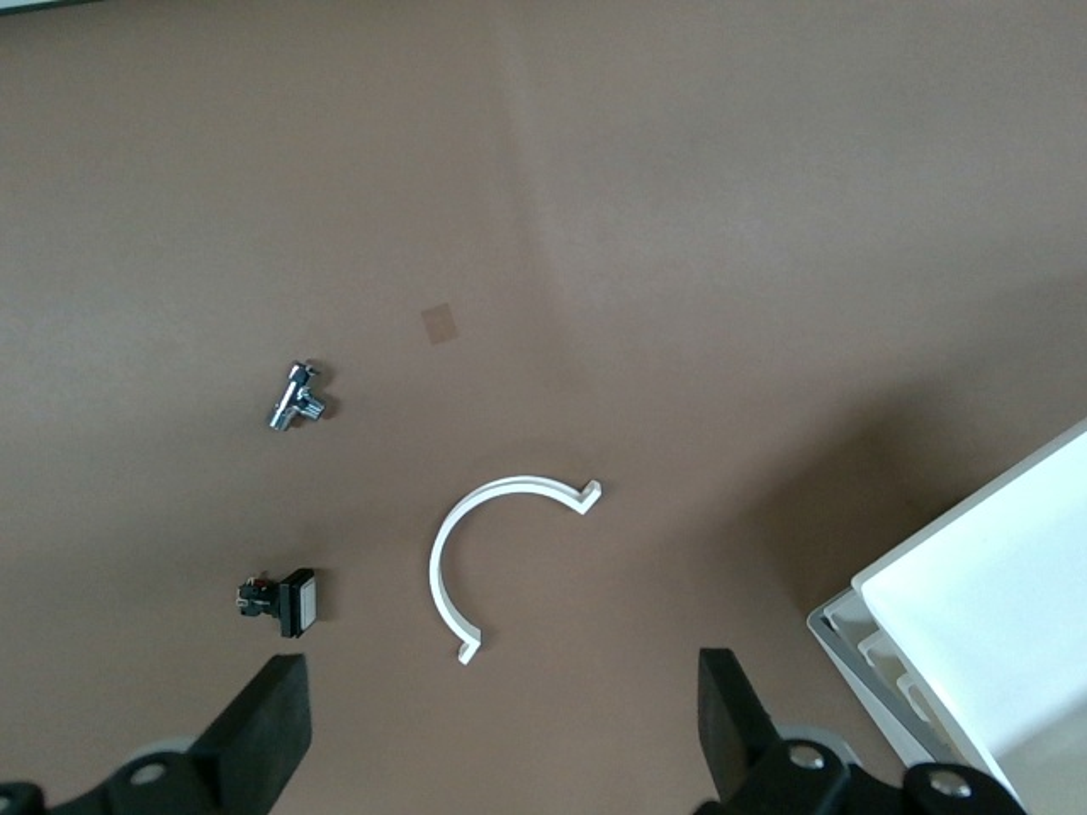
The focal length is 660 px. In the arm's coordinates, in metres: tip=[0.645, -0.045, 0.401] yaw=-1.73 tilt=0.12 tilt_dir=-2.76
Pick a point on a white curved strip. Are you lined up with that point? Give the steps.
White curved strip: at (439, 566)
Spot straight below the gripper: (508, 400)
Offset right in the picture ≈ -0.066 m
Offset up in the picture ≈ -0.142 m
Picture right, in the arm's axes = (cos(yaw), sin(yaw)) = (cos(-1.73), sin(-1.73)) = (-0.159, -0.987)
Picture up, in the arm's axes = (-sin(yaw), cos(yaw)) = (0.987, -0.159)
Move = offset right * picture right + offset up * picture up = -0.066 * (-0.159, -0.987) + (-0.142) * (0.987, -0.159) = (-0.130, 0.088) m
New position = tip + move = (0.645, -0.045) + (-0.130, 0.088) = (0.515, 0.043) m
Length of the move = sqrt((-0.130)^2 + 0.088^2) = 0.157 m
Lined up (within 0.02 m)? 0.157 >= 0.02, so no
